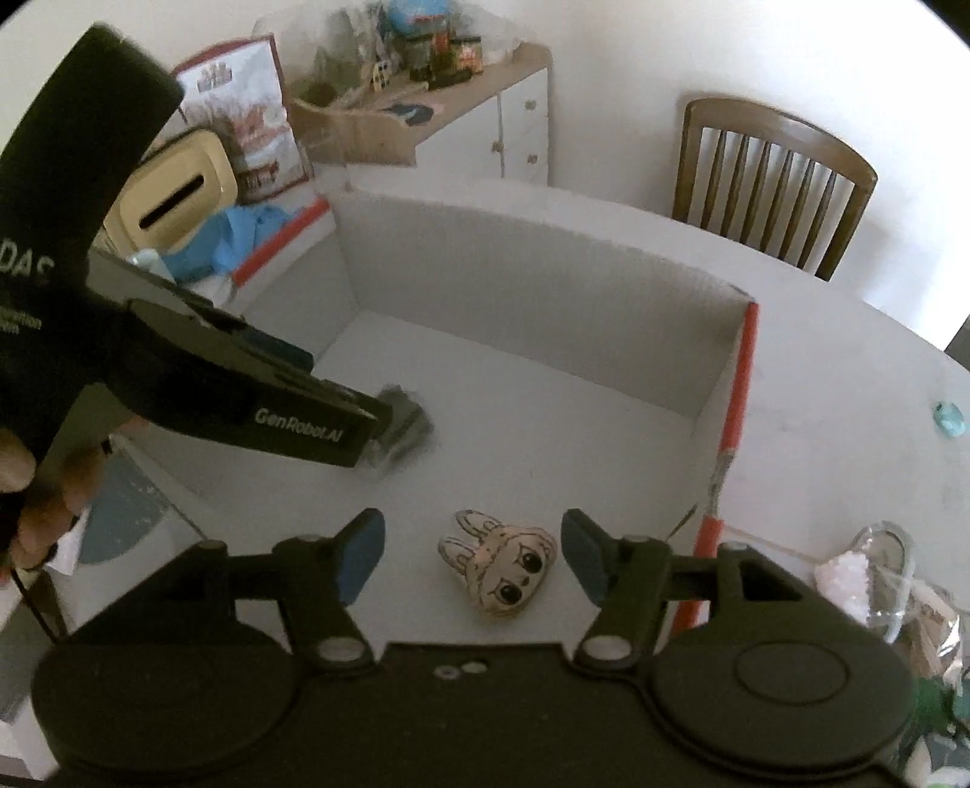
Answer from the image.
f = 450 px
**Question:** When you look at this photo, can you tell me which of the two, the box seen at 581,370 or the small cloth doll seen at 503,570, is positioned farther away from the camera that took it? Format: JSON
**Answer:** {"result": "box"}

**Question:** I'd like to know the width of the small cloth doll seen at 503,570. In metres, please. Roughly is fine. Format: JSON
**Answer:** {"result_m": 0.04}

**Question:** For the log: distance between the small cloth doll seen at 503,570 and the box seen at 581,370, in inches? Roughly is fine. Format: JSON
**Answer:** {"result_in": 6}

